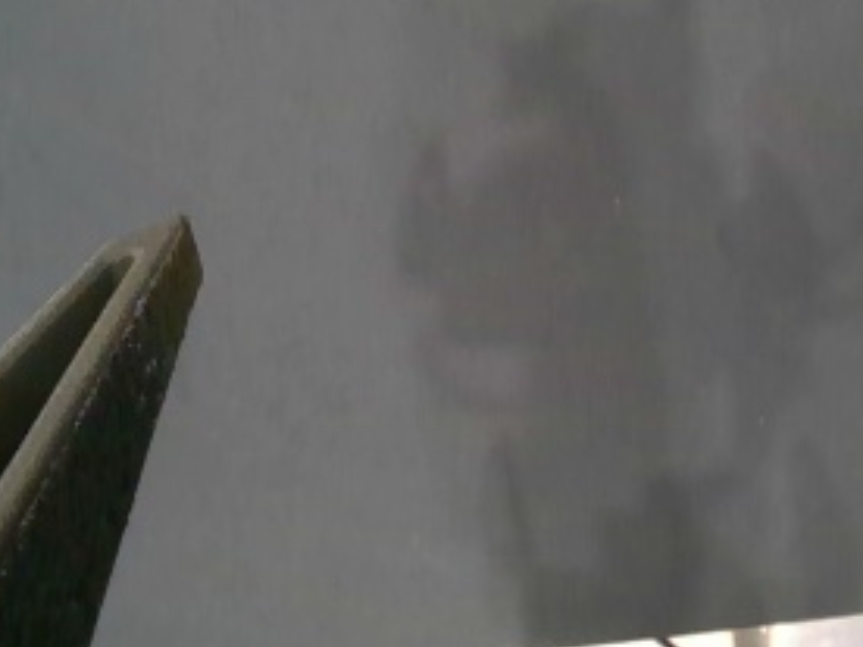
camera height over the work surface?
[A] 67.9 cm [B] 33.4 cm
B

